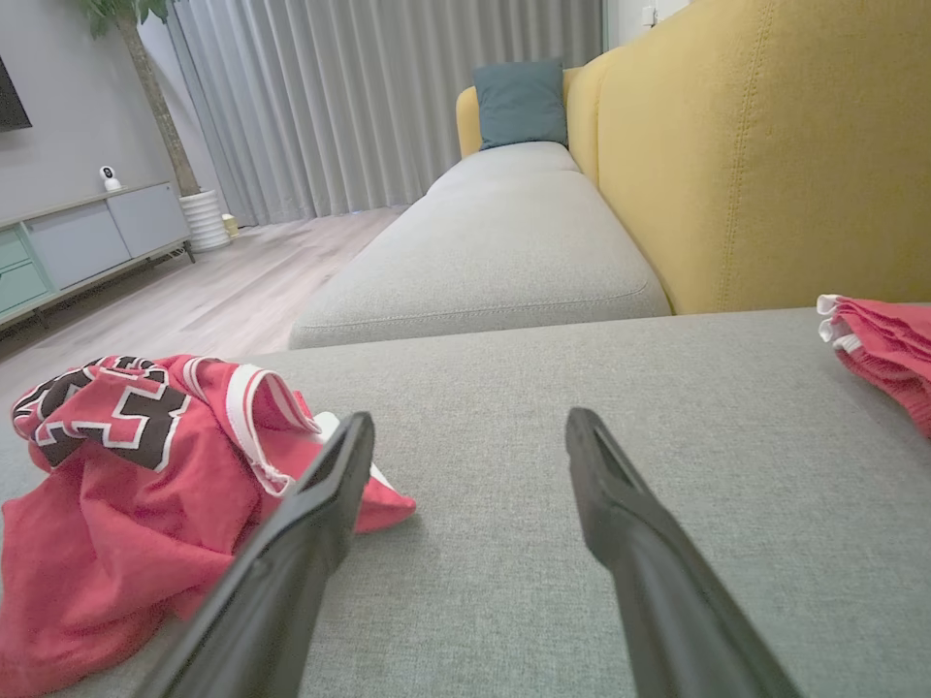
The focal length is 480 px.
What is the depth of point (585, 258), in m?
0.691
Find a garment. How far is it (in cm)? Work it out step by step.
Pixel: (133, 466)
Opposite edges: (142, 644), (176, 356)
Size in pixels = sqrt((176 - 142)**2 + (644 - 356)**2) = 290 px
Actual size ~ 14.9 cm
Distance = focal length * actual size / size in pixels = 480 * 14.9 / 290 = 24.7 cm
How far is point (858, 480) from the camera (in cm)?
23.3
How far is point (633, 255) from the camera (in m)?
0.719
